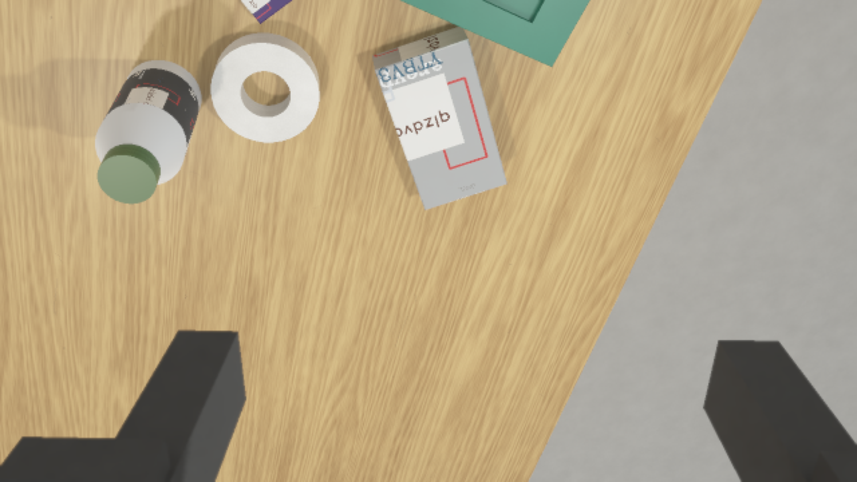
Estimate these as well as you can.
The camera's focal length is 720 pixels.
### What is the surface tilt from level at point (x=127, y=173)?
Roughly 0°.

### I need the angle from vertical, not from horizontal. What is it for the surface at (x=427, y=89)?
Roughly 90°.

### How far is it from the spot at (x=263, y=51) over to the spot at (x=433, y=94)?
Roughly 111 mm.

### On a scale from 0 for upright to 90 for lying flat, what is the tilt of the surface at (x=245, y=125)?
Roughly 90°.

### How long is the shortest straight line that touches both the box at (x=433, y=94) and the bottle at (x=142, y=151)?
Roughly 116 mm.

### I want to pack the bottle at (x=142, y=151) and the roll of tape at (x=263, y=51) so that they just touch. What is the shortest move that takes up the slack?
Roughly 10 mm.

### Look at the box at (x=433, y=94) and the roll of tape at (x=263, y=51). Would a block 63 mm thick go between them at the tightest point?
No.

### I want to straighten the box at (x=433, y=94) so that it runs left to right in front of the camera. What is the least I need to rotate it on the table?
Roughly 74°.

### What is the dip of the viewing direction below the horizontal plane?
Roughly 55°.

